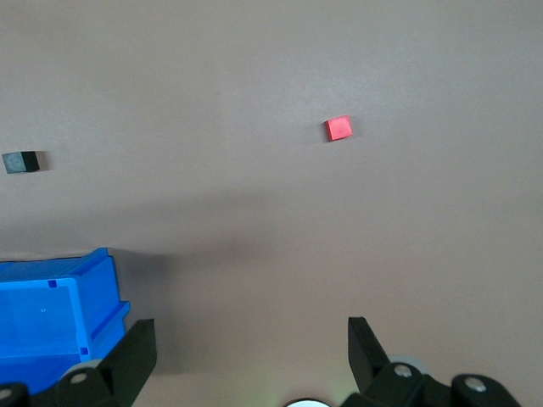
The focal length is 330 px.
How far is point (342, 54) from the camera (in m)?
0.561
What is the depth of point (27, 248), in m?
0.646
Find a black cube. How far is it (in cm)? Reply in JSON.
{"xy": [22, 161], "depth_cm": 57.0}
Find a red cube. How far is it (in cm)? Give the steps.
Position in the image: (338, 127)
Endpoints: (327, 131), (350, 125)
Apparent size = √((350 − 327)² + (131 − 125)²) = 24 px
Actual size ≈ 4.0 cm
Depth = focal length × actual size / apparent size = 330 × 4.0 / 24 = 55.0 cm
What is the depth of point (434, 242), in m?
0.622
